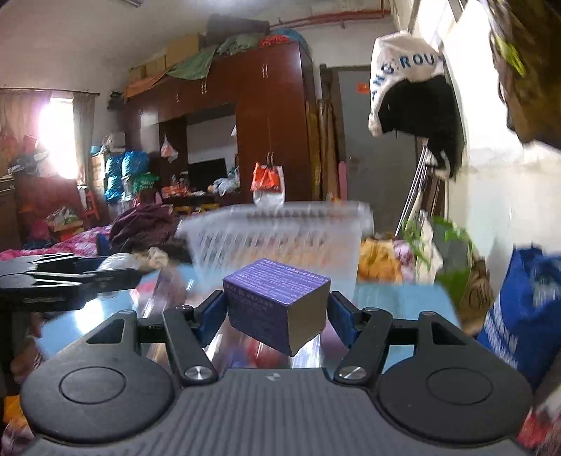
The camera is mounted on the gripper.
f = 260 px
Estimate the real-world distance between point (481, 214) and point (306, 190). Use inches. 71.8 inches.
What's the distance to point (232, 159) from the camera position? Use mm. 3208 millimetres.
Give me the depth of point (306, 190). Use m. 2.556 metres.
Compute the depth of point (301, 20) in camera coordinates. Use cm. 243.1 centimetres.
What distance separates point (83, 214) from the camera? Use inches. 105.8 inches.
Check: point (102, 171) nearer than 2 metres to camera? No.
